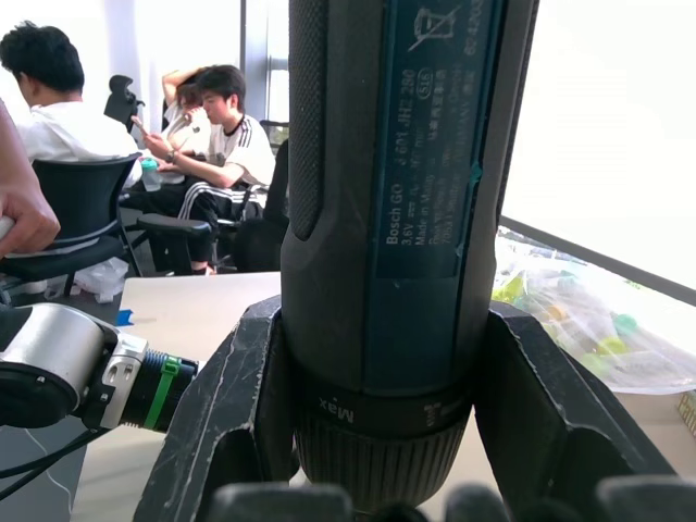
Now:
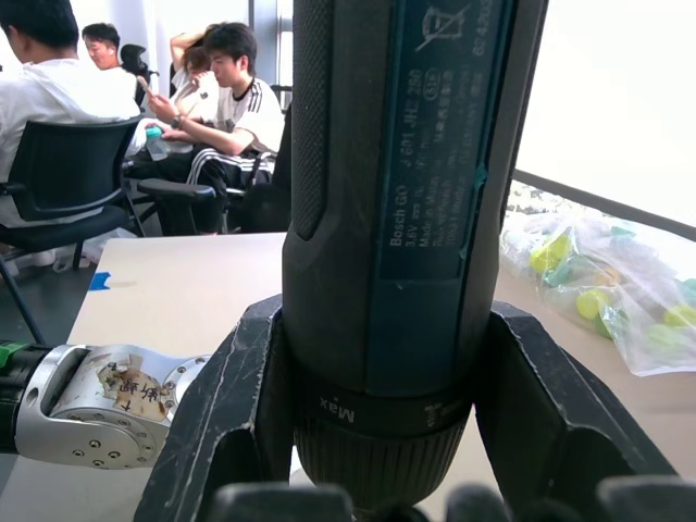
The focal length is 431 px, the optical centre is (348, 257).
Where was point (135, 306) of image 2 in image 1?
[157, 340]
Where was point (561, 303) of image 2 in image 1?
hidden
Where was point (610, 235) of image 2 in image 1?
[559, 276]
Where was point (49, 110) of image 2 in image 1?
[55, 149]
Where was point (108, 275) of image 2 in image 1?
[131, 312]
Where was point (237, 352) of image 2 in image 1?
on the gripper
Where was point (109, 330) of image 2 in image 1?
hidden
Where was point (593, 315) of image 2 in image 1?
hidden
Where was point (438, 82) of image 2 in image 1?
on the gripper
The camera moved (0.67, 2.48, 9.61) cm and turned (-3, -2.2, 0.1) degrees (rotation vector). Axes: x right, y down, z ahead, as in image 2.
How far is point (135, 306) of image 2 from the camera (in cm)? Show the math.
In image 1: (157, 340)
Lens distortion: small
With the camera's turn undone = (157, 340) rotated by (3, 2.2, -0.1) degrees = (178, 316)
Parallax in x = 178 - 135 = 43 px
Pixels from centre = 178 - 348 = -170 px
Depth = (focal length * move right - pixels from centre * move ahead) / parallax = (431 * 0.67 - (-170) * 9.61) / 43 = (288.77 - (-1633.7)) / 43 = 1922.47 / 43 = 44.7 cm
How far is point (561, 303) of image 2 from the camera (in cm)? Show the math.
In image 1: hidden, so can't triangulate
Depth by eye: about 50.4 cm
